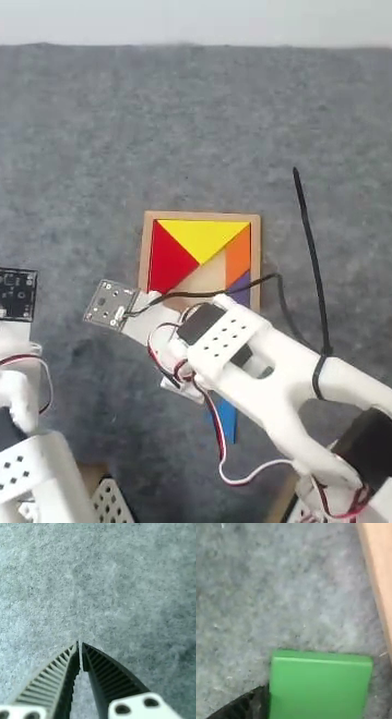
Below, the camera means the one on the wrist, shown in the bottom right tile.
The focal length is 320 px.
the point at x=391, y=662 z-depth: 0.125 meters
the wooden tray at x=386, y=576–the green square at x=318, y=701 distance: 0.052 meters
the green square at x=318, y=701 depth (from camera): 0.123 meters
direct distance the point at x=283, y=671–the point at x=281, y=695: 0.010 meters
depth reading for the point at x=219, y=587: 0.112 meters
